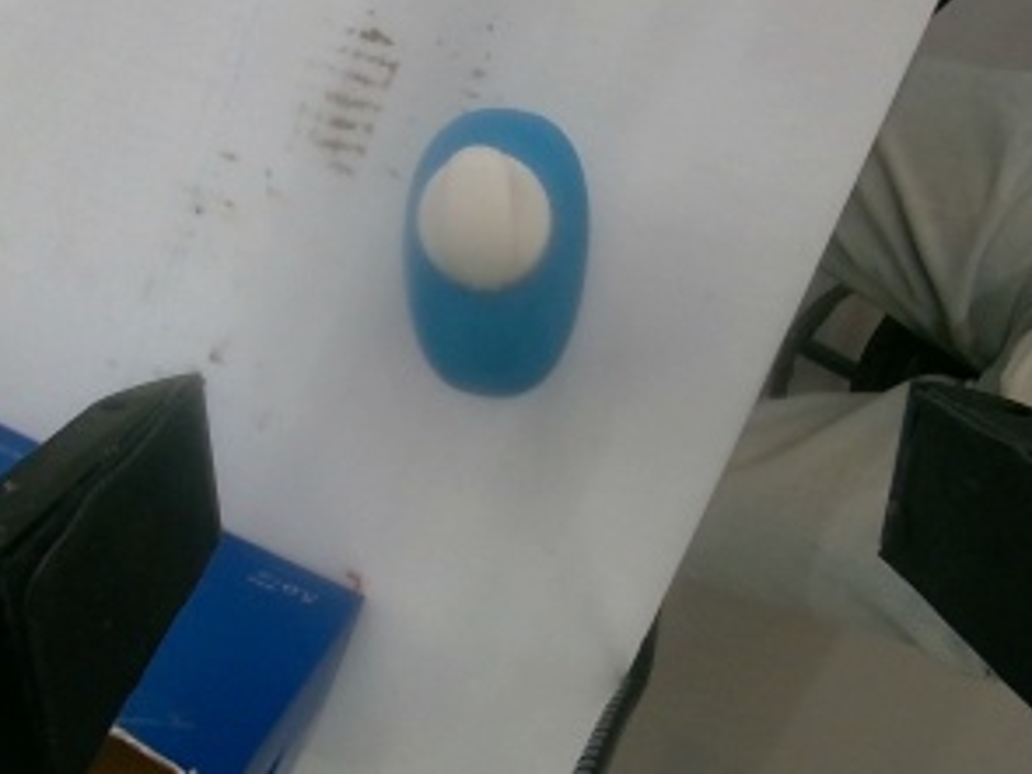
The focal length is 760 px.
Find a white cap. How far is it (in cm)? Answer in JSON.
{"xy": [495, 257], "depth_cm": 18.7}
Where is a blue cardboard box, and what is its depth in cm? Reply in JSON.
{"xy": [239, 632], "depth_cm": 32.7}
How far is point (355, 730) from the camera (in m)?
0.401
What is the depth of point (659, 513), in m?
0.374
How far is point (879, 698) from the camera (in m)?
0.980
